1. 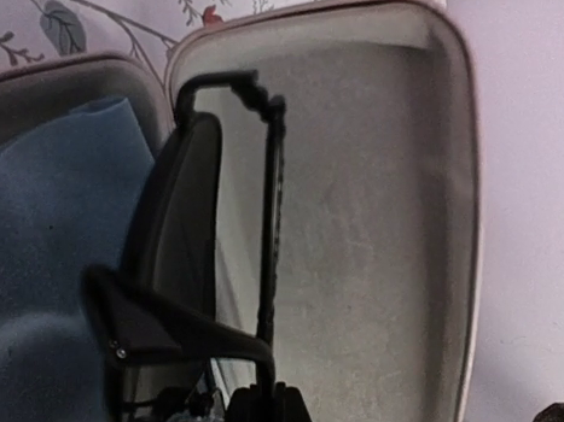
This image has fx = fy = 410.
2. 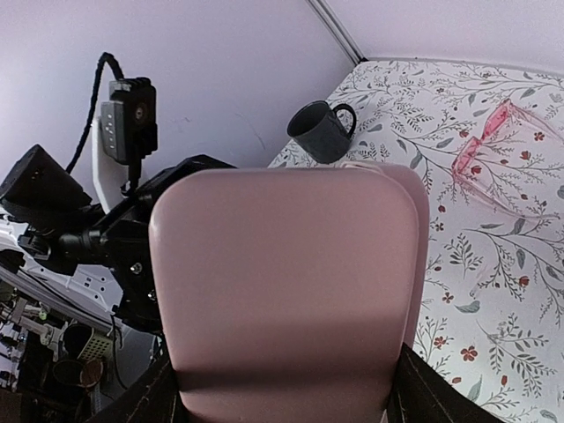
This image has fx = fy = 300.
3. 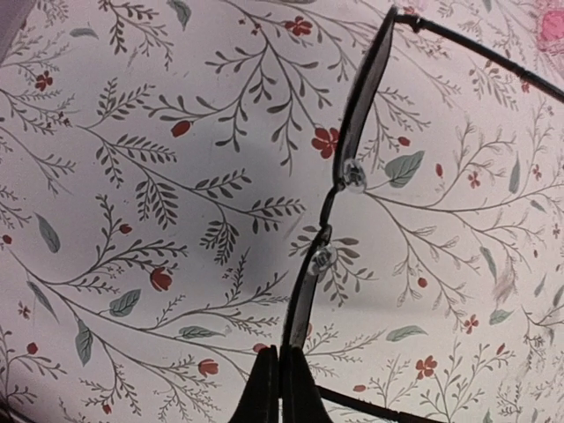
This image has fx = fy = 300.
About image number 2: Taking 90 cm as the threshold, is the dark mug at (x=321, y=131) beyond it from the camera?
nope
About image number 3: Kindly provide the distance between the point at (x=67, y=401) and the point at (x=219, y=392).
From the point at (x=67, y=401) to the point at (x=219, y=392) it is 10.5 cm.
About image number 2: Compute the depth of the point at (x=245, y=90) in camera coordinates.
The z-distance from the camera to the point at (x=245, y=90) is 66.8 cm.
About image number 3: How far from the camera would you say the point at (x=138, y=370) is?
The point at (x=138, y=370) has a depth from the camera of 14.2 cm.
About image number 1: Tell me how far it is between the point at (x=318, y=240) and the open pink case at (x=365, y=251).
distance from the point at (x=318, y=240) to the open pink case at (x=365, y=251) is roughly 1.2 cm
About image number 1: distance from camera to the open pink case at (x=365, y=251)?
From the lens, the open pink case at (x=365, y=251) is about 9.8 cm away.
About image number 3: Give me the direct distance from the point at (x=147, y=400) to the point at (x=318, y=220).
The direct distance between the point at (x=147, y=400) and the point at (x=318, y=220) works out to 14.8 cm.
